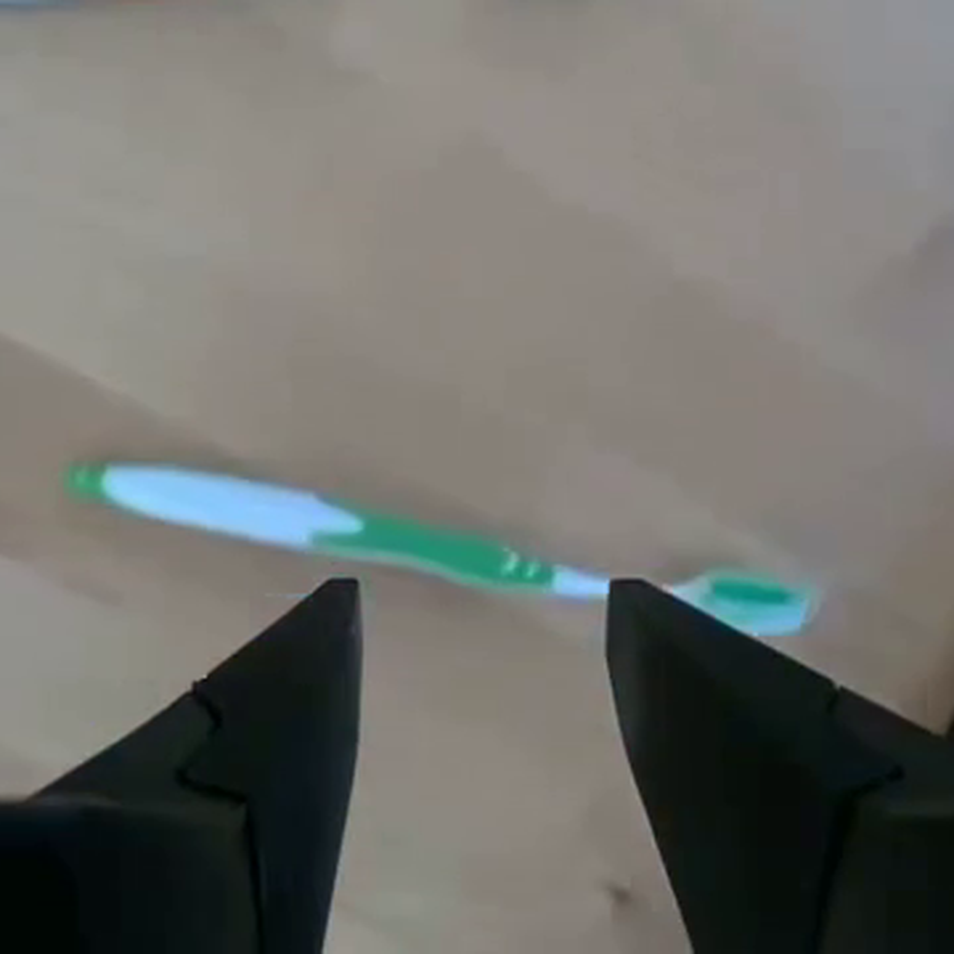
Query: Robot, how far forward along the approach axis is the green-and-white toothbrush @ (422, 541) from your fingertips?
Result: about 9.9 cm
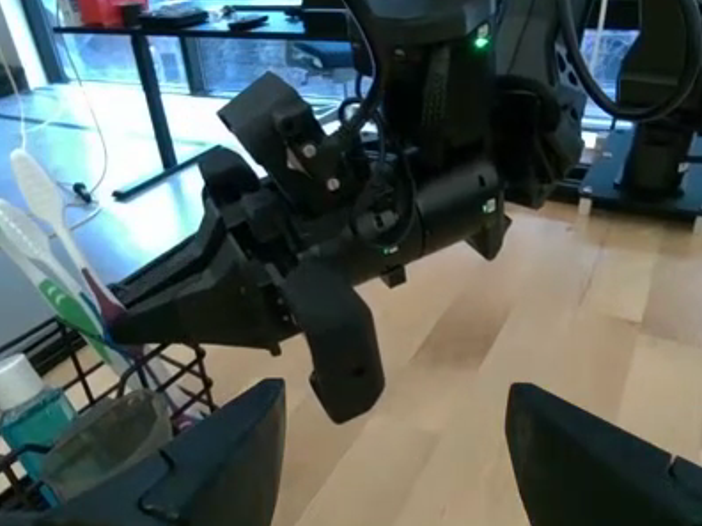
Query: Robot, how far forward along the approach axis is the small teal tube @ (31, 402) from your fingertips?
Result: about 16.8 cm
